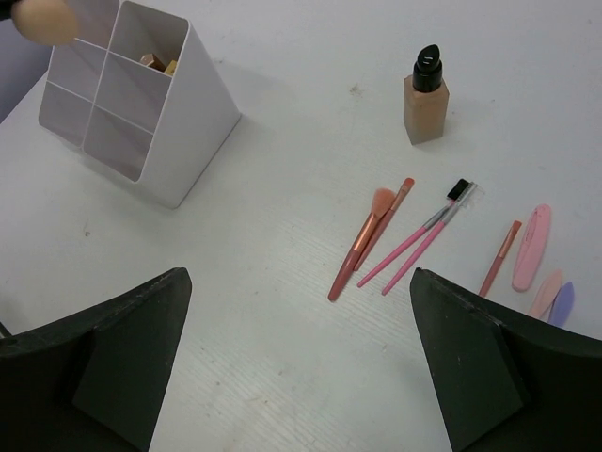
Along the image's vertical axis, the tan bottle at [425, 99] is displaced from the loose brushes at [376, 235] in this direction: up.
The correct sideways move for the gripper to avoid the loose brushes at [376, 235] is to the left.
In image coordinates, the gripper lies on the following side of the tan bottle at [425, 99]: left.
